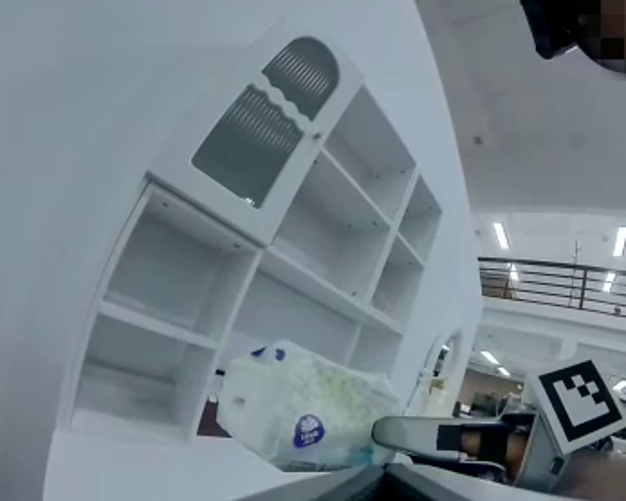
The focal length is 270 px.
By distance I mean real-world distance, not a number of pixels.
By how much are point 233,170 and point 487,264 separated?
543.0cm

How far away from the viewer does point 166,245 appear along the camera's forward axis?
0.751 m

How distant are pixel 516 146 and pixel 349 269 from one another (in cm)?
495.4

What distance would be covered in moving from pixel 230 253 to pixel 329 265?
43.7cm

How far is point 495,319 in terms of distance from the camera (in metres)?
3.553

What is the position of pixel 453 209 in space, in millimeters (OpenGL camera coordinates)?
(972, 328, -1799)

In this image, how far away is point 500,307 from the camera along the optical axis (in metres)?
3.541

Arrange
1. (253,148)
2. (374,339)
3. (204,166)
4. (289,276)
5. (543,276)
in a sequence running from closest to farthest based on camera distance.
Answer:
1. (204,166)
2. (253,148)
3. (289,276)
4. (374,339)
5. (543,276)

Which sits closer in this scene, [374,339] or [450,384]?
[374,339]

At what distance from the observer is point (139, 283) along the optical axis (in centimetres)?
70.2

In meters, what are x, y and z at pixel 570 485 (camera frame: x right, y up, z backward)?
(0.159, -0.141, -0.079)

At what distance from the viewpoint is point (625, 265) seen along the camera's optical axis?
3.199 m

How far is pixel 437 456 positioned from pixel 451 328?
6.579ft

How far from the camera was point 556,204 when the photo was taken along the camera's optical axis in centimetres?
389.8

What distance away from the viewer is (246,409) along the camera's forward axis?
7.21 inches

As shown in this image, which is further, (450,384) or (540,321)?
(540,321)

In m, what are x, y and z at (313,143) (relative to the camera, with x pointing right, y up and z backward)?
(-0.006, 0.287, -0.745)

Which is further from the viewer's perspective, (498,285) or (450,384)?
(498,285)

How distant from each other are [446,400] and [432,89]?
2.252 metres

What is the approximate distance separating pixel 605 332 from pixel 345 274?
13.568 feet

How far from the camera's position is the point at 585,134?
10.169 ft

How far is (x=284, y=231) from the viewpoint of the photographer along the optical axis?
98.3 centimetres

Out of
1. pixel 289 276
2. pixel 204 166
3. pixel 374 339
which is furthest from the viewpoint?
pixel 374 339
